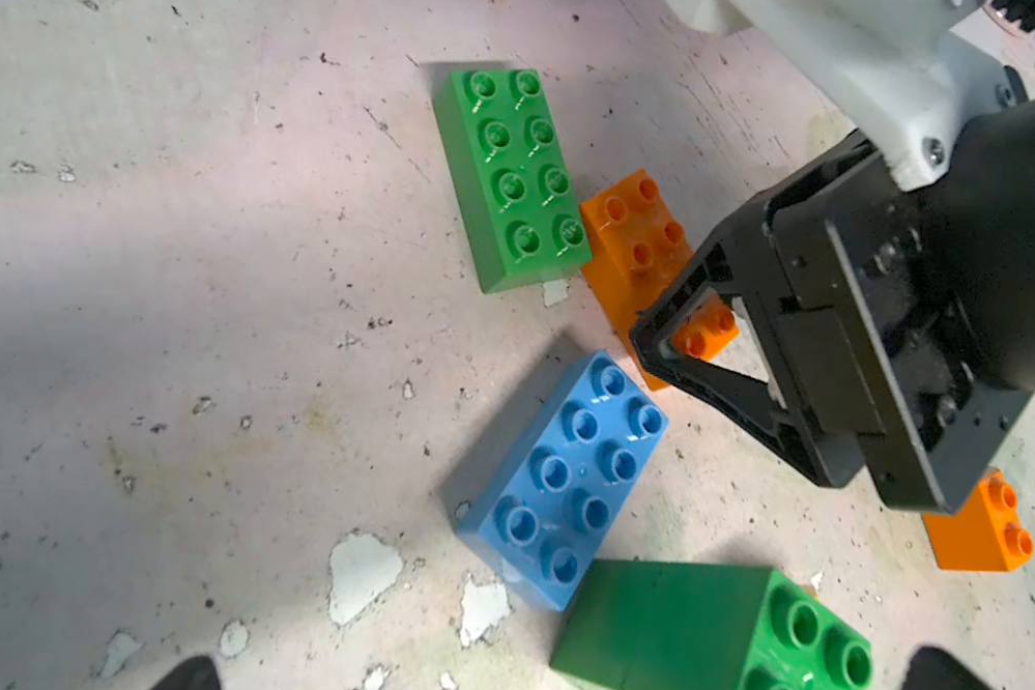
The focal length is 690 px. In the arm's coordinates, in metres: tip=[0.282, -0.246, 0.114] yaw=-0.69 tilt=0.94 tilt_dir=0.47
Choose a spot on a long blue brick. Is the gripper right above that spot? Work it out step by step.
Long blue brick: at (540, 517)
Going straight down, the gripper lands at: (371, 612)
Error right in the image: about 0.038 m
Error up in the image: about 0.022 m
Image right, in the arm's axes = (cos(yaw), sin(yaw)) = (cos(-0.69), sin(-0.69)) = (0.771, -0.637)
Image up, in the arm's axes = (-sin(yaw), cos(yaw)) = (0.637, 0.771)
Move = error right * image right + error up * image up = 0.038 * (0.771, -0.637) + 0.022 * (0.637, 0.771) = (0.043, -0.007) m
New position = tip + move = (0.282, -0.246) + (0.043, -0.007) = (0.325, -0.253) m
Length of the move = sqrt(0.043^2 + (-0.007)^2) = 0.044 m
Lined up (within 0.02 m)? 0.044 >= 0.02, so no
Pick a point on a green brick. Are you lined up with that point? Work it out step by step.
Green brick: at (492, 111)
Going straight down, the gripper lands at: (371, 612)
Error right in the image: about 0.021 m
Error up in the image: about 0.134 m
Image right, in the arm's axes = (cos(yaw), sin(yaw)) = (cos(-0.69), sin(-0.69)) = (0.771, -0.637)
Image up, in the arm's axes = (-sin(yaw), cos(yaw)) = (0.637, 0.771)
Move = error right * image right + error up * image up = 0.021 * (0.771, -0.637) + 0.134 * (0.637, 0.771) = (0.102, 0.090) m
New position = tip + move = (0.282, -0.246) + (0.102, 0.090) = (0.384, -0.156) m
Length of the move = sqrt(0.102^2 + 0.090^2) = 0.136 m
Lined up (within 0.02 m)? 0.136 >= 0.02, so no
